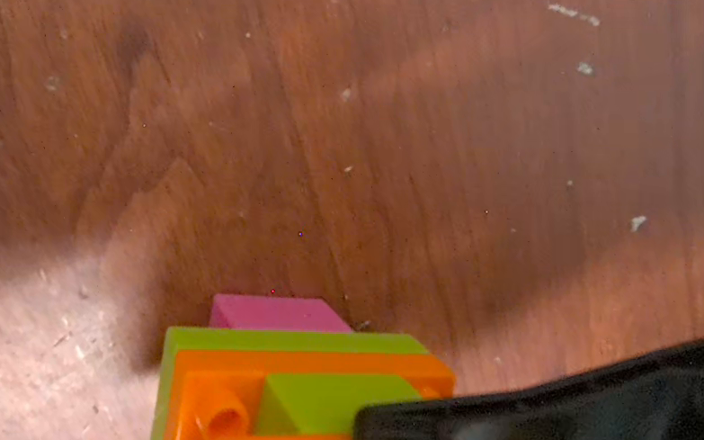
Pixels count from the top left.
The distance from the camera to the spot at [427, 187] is 17.2 cm.
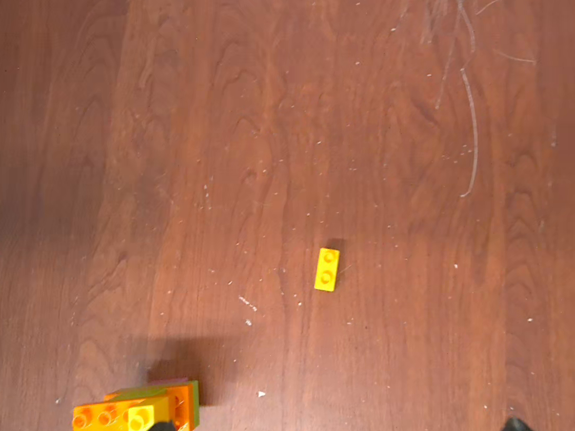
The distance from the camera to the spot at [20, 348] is 33.4 cm.
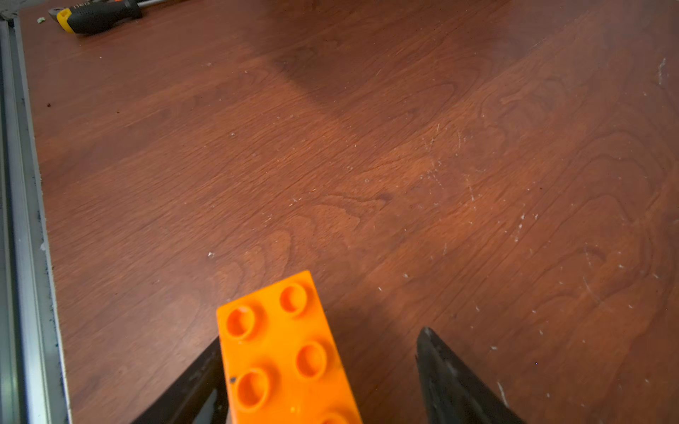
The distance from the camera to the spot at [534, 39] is 24.6 cm.
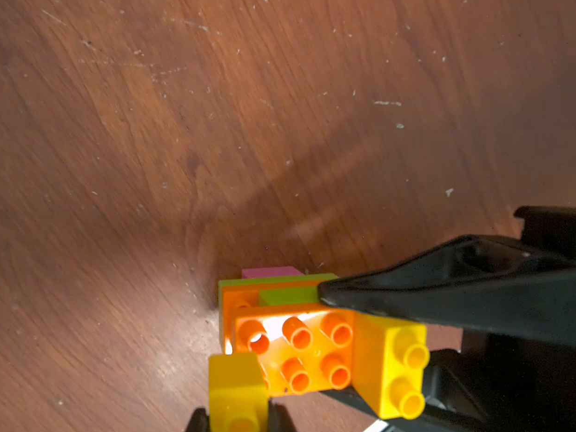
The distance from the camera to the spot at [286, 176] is 18.2 cm.
